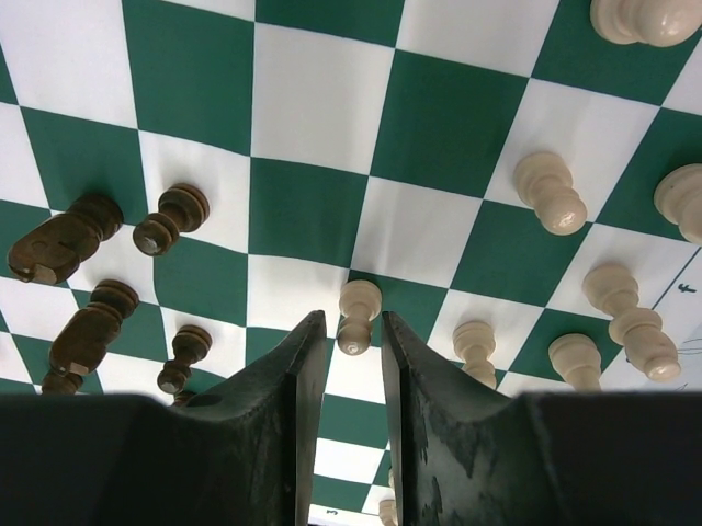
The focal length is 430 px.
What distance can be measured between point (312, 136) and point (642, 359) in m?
0.12

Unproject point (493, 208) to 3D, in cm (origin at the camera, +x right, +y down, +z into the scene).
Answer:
(4.4, -1.9, 13.8)

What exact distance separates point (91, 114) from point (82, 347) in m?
0.08

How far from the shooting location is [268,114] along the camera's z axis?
4.95 inches

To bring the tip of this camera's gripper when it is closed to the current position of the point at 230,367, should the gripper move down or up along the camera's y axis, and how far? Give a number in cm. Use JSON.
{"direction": "down", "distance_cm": 2.6}

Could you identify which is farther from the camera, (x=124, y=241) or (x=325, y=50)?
(x=124, y=241)

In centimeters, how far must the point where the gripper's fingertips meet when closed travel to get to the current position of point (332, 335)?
3.1

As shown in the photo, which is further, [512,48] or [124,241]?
[124,241]

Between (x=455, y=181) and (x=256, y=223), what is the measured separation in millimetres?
68

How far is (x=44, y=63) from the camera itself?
124 mm

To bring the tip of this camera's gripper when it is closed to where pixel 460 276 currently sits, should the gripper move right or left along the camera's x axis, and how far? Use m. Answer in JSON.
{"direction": "right", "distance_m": 0.039}

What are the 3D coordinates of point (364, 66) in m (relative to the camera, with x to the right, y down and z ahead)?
(0.003, -0.055, 0.116)

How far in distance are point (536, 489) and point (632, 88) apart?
0.395 feet

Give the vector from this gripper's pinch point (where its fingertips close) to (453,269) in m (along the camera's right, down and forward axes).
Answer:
(0.037, -0.019, 0.004)

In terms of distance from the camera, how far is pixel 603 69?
0.11 metres

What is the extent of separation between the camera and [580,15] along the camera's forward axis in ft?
0.35

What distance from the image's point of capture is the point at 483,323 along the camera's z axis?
166 millimetres

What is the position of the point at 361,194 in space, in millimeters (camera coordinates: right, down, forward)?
(2, -24, 139)

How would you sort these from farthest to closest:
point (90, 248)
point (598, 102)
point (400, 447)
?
point (90, 248) > point (598, 102) > point (400, 447)

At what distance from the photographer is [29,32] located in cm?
11.9

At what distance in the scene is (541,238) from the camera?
0.468 feet

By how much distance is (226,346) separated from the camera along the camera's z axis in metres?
0.19

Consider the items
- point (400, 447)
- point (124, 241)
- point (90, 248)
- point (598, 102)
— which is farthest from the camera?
point (124, 241)

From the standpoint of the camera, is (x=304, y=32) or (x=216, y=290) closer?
(x=304, y=32)

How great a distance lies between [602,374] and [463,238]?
92 millimetres

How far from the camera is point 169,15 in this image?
11.3 cm

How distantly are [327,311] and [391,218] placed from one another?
0.160 feet
